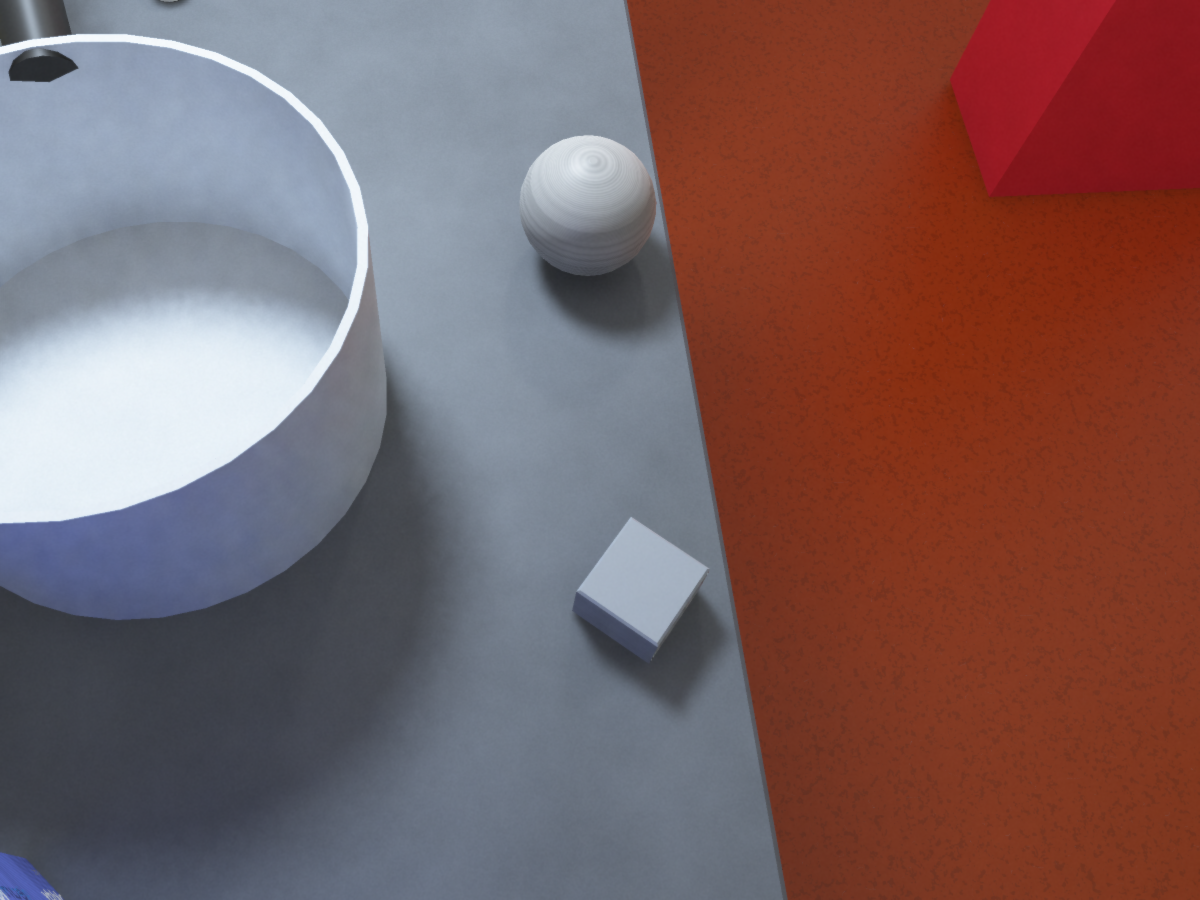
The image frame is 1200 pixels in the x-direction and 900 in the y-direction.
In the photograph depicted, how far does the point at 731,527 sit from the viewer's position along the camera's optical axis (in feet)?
4.28

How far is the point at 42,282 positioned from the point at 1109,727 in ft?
3.96

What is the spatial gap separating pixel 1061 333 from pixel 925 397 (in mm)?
230

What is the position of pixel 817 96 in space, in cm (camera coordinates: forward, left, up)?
(161.4, -32.3, 52.4)

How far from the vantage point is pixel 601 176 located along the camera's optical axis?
0.40 meters

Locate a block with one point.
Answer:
(639,589)

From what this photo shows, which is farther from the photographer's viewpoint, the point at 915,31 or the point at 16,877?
the point at 915,31

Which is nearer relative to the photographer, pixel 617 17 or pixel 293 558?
pixel 293 558

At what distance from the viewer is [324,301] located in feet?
1.38

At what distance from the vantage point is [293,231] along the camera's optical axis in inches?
16.43

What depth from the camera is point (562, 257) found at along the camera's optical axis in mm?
413

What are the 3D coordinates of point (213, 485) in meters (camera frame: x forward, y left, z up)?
(0.298, 0.106, -0.010)

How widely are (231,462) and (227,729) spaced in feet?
0.36

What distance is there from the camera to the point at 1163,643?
1290mm

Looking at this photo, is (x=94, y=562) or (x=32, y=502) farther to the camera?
(x=32, y=502)

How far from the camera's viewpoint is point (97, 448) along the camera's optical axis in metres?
0.39

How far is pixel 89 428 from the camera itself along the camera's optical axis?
391mm

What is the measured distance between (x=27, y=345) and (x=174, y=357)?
2.10 inches
